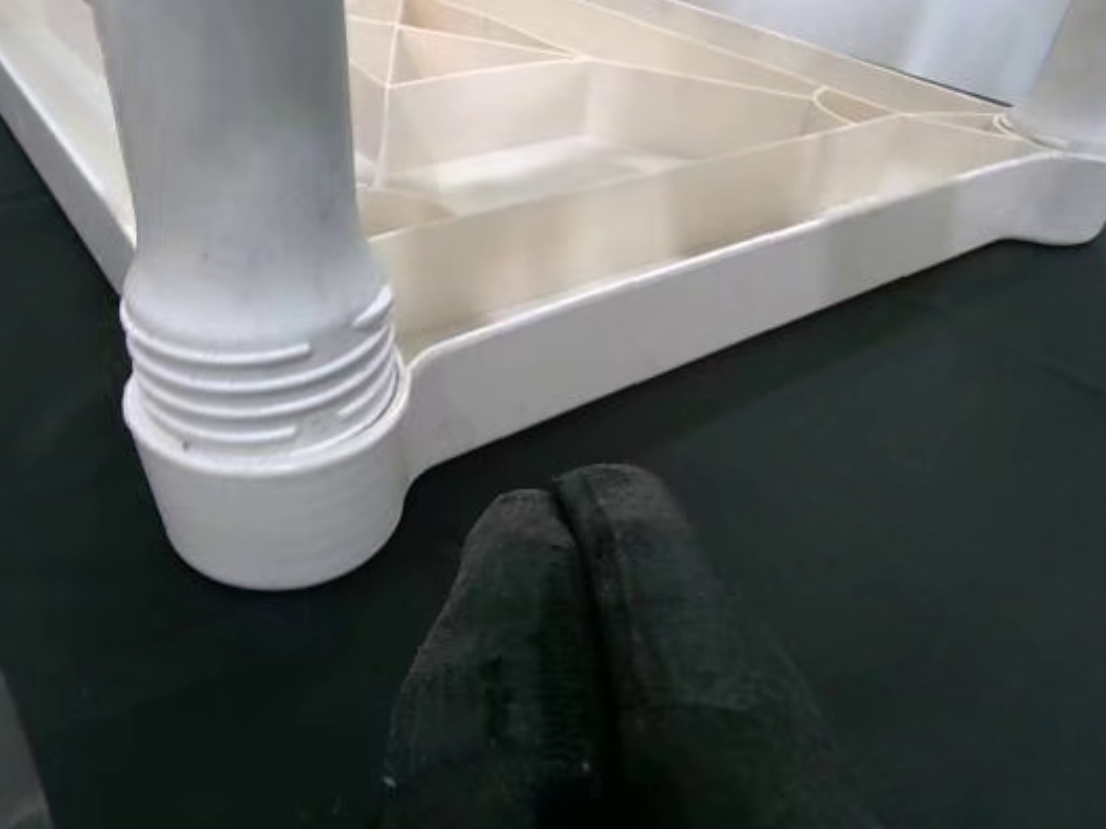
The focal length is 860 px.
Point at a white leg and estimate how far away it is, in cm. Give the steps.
Location: (265, 395)
Endpoints: (136, 261), (363, 239)
Apparent size = √((363 - 136)² + (261 - 239)²) = 228 px
Real size ≈ 3.4 cm
Distance = focal length × real size / apparent size = 860 × 3.4 / 228 = 12.8 cm
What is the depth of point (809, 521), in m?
0.19
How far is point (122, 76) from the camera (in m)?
0.11
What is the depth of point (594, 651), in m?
0.07
